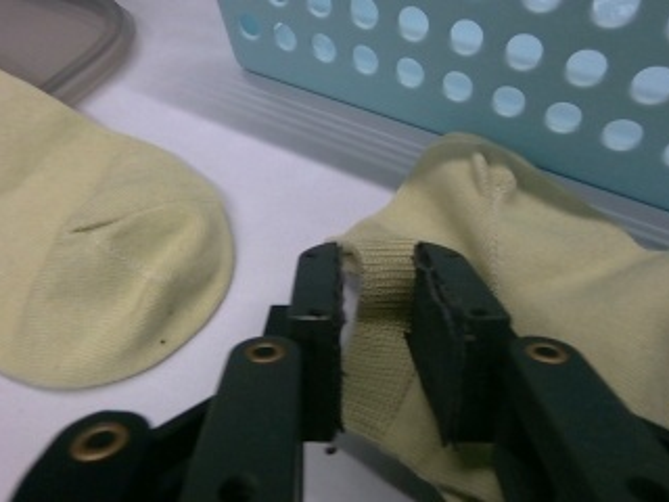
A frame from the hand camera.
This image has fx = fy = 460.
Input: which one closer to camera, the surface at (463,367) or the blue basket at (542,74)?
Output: the surface at (463,367)
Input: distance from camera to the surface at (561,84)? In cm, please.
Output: about 11.4 cm
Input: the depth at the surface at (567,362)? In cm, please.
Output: about 6.3 cm
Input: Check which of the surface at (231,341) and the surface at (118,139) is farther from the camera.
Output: the surface at (118,139)
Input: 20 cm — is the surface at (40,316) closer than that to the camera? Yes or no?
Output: yes
